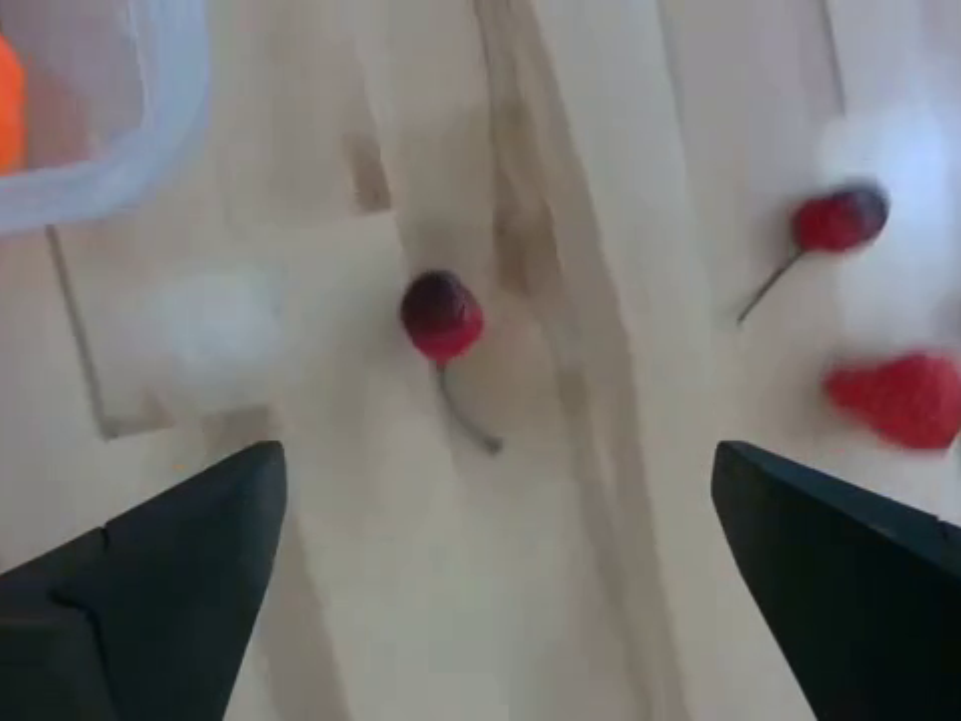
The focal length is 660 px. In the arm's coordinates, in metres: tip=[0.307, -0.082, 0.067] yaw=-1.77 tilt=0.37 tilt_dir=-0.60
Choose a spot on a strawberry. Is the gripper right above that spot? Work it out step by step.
Strawberry: pixel (925, 403)
Spot straight below the gripper: (456, 418)
Offset right in the image ≈ 0.133 m
Offset up in the image ≈ 0.004 m
Image right, in the arm's axes = (cos(yaw), sin(yaw)) = (cos(-1.77), sin(-1.77)) = (-0.198, -0.980)
Image up, in the arm's axes = (-sin(yaw), cos(yaw)) = (0.980, -0.198)
Move = offset right * image right + offset up * image up = 0.133 * (-0.198, -0.980) + 0.004 * (0.980, -0.198) = (-0.022, -0.131) m
Target = tip + move = (0.307, -0.082) + (-0.022, -0.131) = (0.285, -0.213) m
Distance to move = sqrt((-0.022)^2 + (-0.131)^2) = 0.133 m
Lined up (within 0.02 m)? 0.133 >= 0.02, so no
